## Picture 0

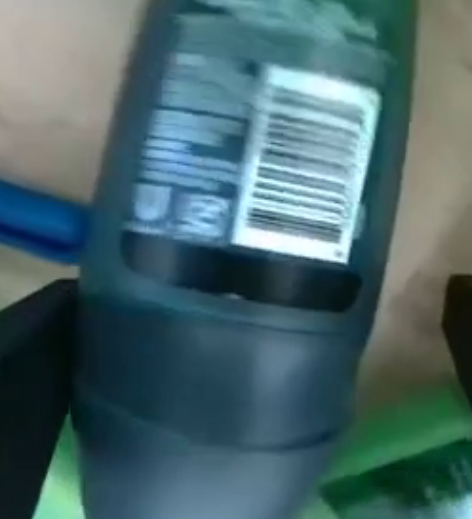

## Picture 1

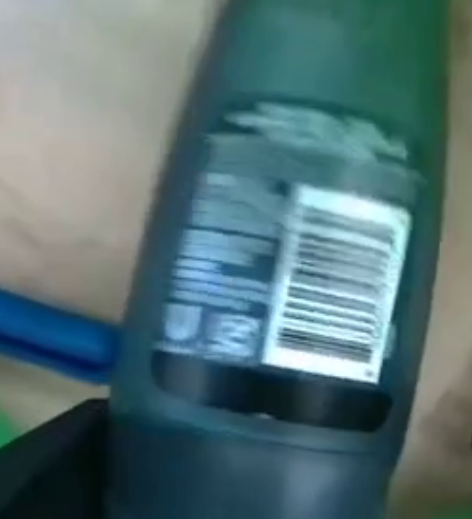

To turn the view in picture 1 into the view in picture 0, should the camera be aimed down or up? Down
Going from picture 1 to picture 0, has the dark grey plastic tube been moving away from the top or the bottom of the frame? The bottom
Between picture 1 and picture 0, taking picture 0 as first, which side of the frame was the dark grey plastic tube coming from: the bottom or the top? The top
